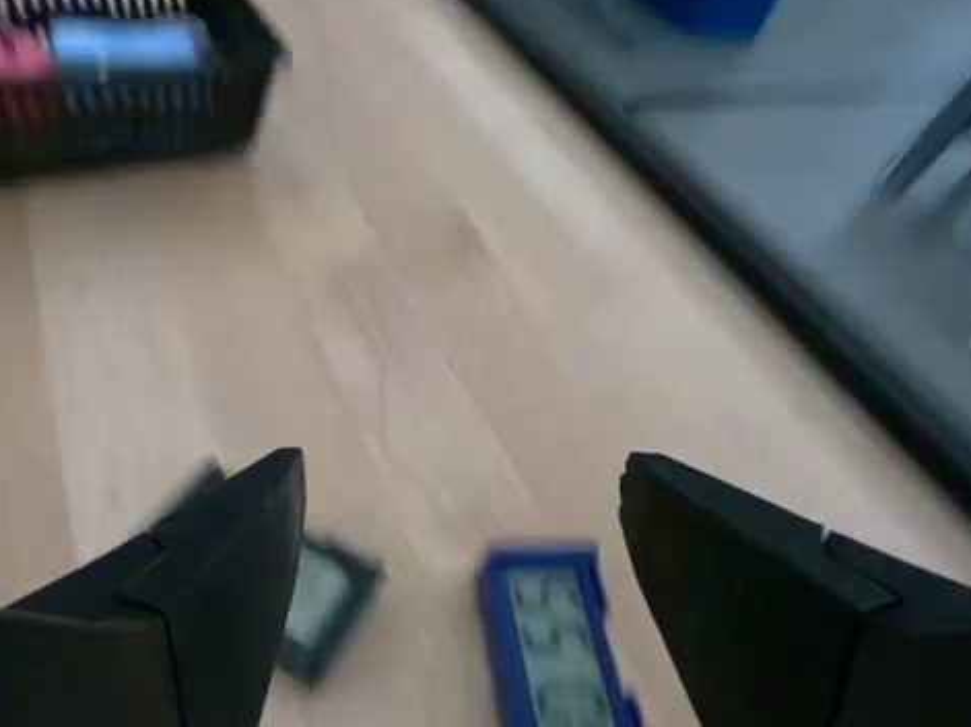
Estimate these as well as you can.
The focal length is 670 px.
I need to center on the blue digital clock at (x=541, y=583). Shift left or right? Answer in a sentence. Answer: With the gripper as reference, the blue digital clock at (x=541, y=583) sits to the right.
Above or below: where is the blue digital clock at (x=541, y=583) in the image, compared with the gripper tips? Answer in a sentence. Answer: In the image, the blue digital clock at (x=541, y=583) is below the gripper tips.
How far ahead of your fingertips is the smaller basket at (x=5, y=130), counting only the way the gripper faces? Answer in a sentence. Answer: In the gripper's forward direction, the gap from the tips to the smaller basket at (x=5, y=130) measures 17.3 cm.
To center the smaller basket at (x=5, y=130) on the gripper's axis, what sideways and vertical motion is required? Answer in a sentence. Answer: The in-plane displacement from the gripper axis to the smaller basket at (x=5, y=130) amounts to 16.2 cm left and 4.9 cm up.
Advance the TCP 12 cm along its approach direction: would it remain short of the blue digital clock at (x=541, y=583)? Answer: no
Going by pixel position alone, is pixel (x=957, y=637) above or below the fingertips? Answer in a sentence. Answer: Pixel (x=957, y=637) appears below the fingertips in the frame.
